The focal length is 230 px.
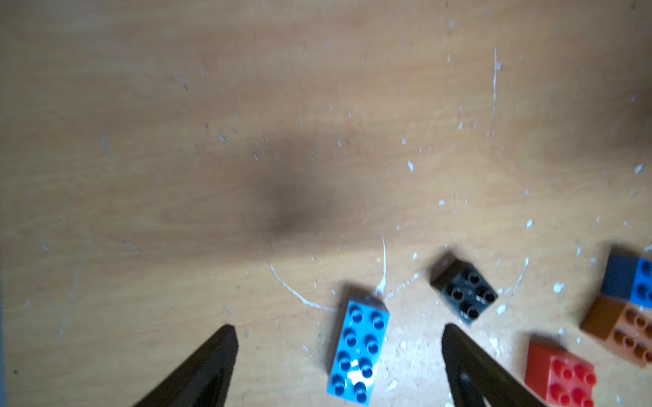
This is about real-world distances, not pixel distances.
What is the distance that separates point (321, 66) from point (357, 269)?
170 mm

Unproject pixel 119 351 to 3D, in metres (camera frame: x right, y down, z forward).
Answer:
(-0.176, 0.112, 0.188)

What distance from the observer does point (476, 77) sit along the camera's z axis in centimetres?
20.2

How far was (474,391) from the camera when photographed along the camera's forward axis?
75 millimetres

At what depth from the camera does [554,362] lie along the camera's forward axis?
6.76 inches

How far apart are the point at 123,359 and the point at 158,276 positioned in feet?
0.223

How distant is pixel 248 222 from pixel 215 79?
4.88 inches

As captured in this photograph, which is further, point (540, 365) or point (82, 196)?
point (82, 196)

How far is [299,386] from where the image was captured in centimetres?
18.5

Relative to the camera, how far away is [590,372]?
16.6 cm

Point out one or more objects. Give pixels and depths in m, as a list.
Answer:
- black square (465,293): 0.172 m

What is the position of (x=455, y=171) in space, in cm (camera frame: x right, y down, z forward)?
(10.5, -2.8, 19.7)

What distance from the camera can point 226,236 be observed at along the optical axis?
0.194 m

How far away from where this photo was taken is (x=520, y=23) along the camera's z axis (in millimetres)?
206

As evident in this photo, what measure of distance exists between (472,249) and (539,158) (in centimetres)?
9.5

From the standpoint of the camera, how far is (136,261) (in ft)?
0.632
